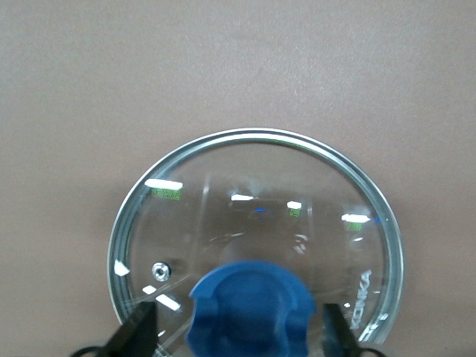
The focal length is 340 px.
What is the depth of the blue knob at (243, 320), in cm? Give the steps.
True size ≈ 5.4 cm
Endpoints: (191, 315), (308, 327)
Size in pixels = sqrt((308 - 191)^2 + (327 - 315)^2) = 118 px
Depth = focal length * true size / size in pixels = 340 * 5.4 / 118 = 15.6 cm
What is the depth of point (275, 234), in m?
0.20
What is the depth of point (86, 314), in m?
0.21
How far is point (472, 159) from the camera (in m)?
0.20
